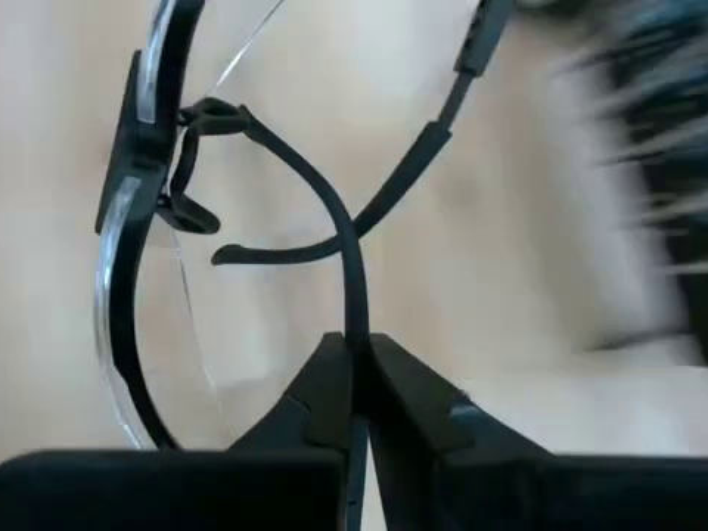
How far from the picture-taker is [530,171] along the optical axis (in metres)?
0.335

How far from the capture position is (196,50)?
0.228 metres

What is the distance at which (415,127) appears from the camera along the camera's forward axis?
290mm

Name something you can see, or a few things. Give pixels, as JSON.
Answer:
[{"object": "black-framed glasses", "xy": [142, 221]}]

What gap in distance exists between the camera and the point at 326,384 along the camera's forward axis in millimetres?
77

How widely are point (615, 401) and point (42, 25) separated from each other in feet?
1.233

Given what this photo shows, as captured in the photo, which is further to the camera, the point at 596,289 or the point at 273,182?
the point at 596,289

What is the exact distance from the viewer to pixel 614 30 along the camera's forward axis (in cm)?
32.1

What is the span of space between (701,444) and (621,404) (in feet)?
0.280

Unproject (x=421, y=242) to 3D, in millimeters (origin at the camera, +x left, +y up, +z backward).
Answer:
(-36, 13, -269)

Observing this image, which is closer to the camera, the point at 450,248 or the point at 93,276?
the point at 93,276

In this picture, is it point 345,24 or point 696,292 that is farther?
point 696,292

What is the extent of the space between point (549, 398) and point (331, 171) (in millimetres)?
182

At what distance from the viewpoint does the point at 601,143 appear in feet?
1.212

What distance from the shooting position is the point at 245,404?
0.196 metres

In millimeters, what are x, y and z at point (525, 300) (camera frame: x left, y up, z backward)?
(-103, -21, -299)

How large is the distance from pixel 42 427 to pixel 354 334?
12.9 cm

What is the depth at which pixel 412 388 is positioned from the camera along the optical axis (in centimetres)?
7.8
